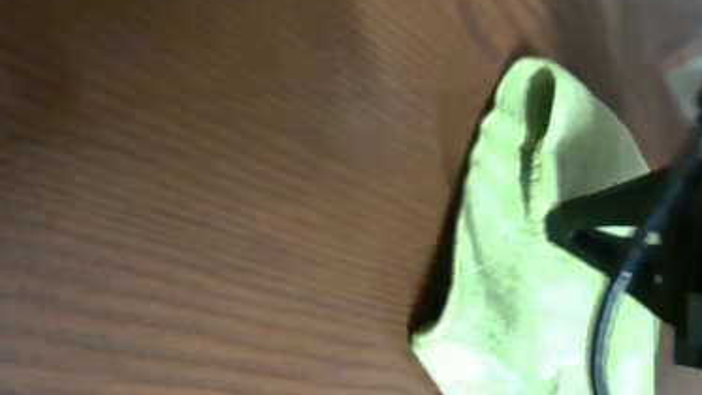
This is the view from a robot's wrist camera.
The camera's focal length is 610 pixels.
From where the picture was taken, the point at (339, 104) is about 22.0 centimeters away.
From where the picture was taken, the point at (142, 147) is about 17.6 centimeters away.
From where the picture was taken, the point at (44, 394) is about 16.5 centimeters away.
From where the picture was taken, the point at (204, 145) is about 18.7 centimeters away.
